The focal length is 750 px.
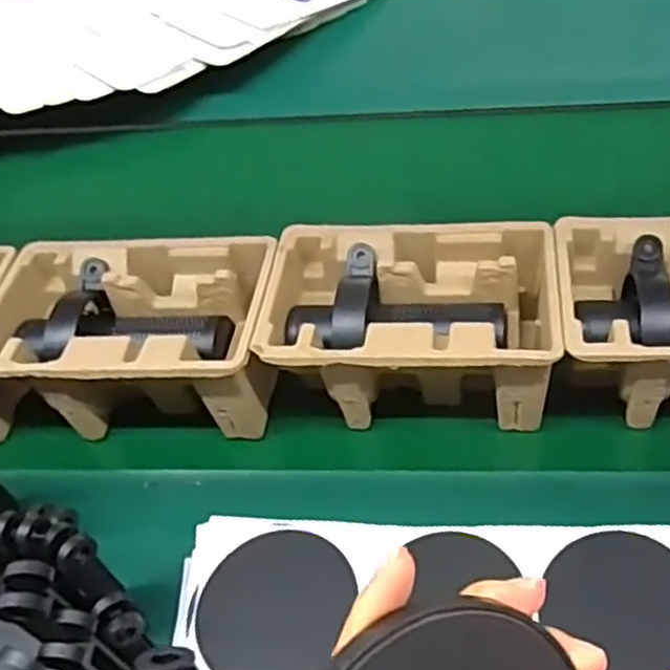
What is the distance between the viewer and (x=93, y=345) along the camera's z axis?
58.6 cm

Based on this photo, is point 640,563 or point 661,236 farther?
point 661,236

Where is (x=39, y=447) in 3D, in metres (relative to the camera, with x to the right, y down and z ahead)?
(-0.251, 0.096, 0.675)

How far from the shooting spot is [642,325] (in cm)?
52.1

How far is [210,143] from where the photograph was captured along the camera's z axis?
3.232 ft

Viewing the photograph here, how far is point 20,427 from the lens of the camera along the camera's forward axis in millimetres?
684

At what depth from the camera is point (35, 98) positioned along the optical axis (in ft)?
3.09

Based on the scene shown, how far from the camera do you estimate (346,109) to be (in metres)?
0.98

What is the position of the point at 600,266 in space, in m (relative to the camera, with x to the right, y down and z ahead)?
(0.216, -0.056, 0.587)

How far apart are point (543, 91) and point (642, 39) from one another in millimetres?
201

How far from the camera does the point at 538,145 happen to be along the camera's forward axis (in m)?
0.95

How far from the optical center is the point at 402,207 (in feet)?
3.38

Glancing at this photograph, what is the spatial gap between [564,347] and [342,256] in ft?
0.68

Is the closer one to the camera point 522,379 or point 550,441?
point 522,379

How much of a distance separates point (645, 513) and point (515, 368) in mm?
143

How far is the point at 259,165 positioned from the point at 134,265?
391mm

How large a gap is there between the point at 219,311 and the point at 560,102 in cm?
53.5

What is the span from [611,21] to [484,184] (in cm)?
31.0

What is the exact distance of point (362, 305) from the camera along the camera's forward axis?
1.873ft

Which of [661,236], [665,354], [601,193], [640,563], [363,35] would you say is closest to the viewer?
[640,563]

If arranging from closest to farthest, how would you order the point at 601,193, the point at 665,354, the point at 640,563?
1. the point at 640,563
2. the point at 665,354
3. the point at 601,193

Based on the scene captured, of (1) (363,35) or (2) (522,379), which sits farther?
(1) (363,35)

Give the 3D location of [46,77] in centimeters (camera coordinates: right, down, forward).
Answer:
(-34.3, -31.1, 94.2)
